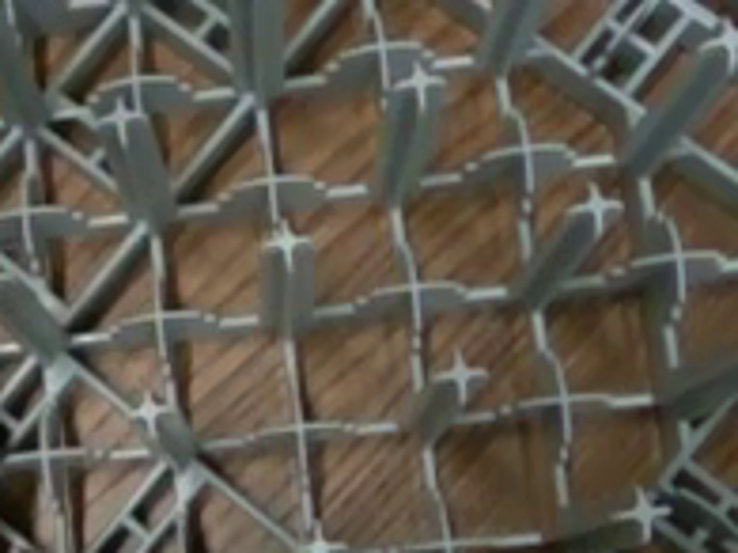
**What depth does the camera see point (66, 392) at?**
~0.372 meters

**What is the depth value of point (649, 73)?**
~0.404 meters

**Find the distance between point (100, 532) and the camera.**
~0.363 meters

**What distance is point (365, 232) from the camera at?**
~0.394 meters

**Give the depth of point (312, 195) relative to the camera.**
~0.390 meters

